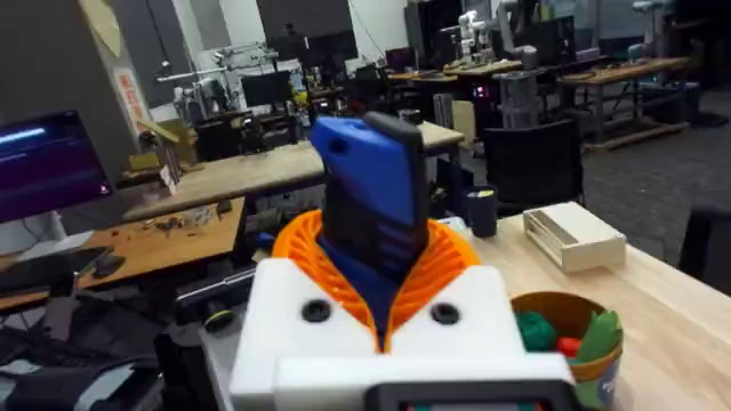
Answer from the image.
What is the depth value of the point at x=693, y=385? Use a full sentence.

In camera coordinates, the point at x=693, y=385 has a depth of 0.52 m.

I want to know how far the point at x=557, y=262 is from the camera. Use a full sentence.

The range from the camera to the point at x=557, y=262 is 0.81 m.

Need to know if the point at x=617, y=51 is further from the camera than the point at x=31, y=39. Return a boolean.

True

